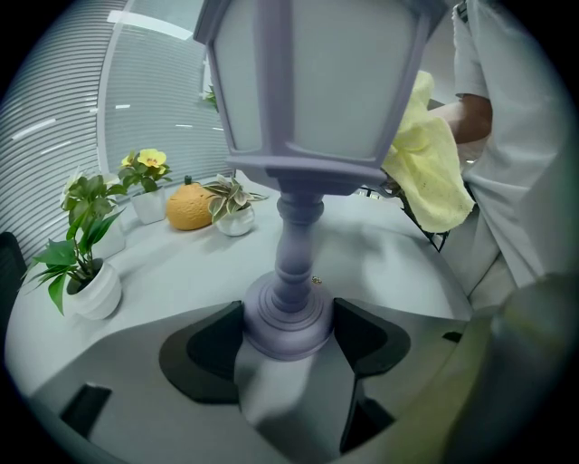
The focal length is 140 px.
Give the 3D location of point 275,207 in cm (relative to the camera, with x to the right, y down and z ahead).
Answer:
(-3.5, -6.0, 32.8)

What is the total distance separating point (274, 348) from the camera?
0.223 feet

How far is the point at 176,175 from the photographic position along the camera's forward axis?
581 millimetres

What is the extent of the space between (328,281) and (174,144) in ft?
2.957

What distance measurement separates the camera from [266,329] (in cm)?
7.5

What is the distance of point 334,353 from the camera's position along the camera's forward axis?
2.98 inches

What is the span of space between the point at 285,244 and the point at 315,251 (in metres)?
0.129

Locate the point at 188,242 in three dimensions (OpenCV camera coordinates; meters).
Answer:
(-0.156, 0.015, 0.182)

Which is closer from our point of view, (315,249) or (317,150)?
(317,150)

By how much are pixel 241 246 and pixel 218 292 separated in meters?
0.076

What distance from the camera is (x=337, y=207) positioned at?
35.6 centimetres

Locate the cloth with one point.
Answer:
[428,170]

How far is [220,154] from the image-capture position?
2.646 feet

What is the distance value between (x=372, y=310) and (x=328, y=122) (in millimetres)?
86

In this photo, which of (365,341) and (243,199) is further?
(243,199)

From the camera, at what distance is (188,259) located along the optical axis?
5.90 inches

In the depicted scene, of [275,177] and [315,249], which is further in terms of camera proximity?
[315,249]

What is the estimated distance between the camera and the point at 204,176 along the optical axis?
0.746 metres
